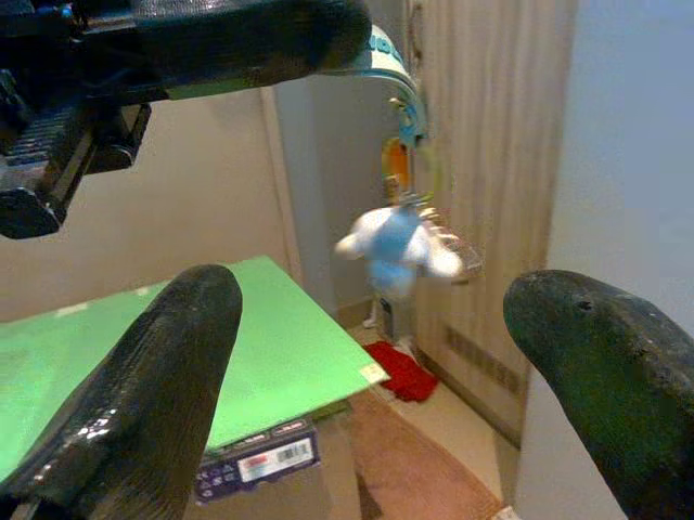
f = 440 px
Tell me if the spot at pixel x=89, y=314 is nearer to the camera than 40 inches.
yes
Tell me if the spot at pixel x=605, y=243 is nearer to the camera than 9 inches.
no
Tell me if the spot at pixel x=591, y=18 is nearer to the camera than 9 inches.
no
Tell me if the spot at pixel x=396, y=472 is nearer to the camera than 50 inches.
yes
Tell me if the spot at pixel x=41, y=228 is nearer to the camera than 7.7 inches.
yes
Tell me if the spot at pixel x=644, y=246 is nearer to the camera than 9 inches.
no
